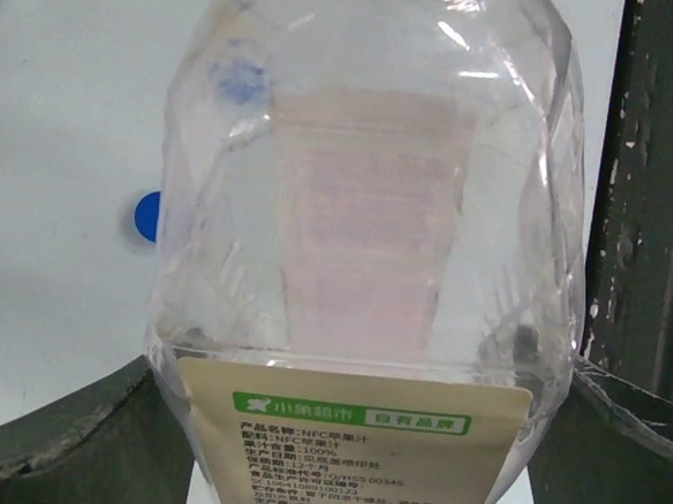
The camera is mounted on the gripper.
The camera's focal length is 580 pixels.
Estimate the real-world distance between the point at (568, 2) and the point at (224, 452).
32.5 cm
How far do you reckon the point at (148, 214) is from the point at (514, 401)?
28.9 cm
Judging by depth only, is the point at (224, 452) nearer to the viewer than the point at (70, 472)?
no
